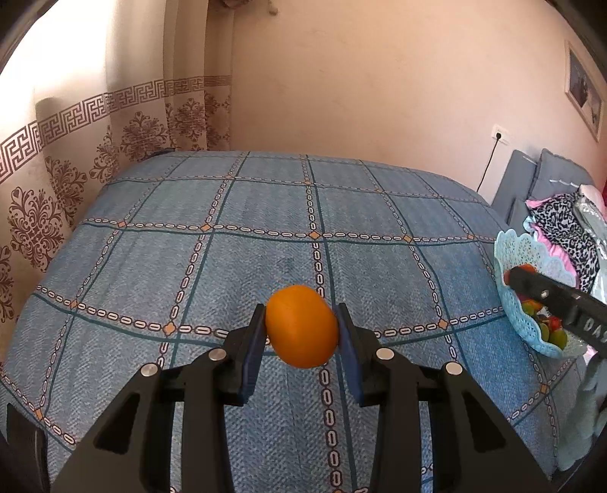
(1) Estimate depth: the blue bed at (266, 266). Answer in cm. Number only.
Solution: 22.8
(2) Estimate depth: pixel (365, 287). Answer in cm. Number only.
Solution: 22.2
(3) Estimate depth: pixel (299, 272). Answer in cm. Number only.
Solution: 22.9
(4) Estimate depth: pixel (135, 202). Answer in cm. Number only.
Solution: 27.7
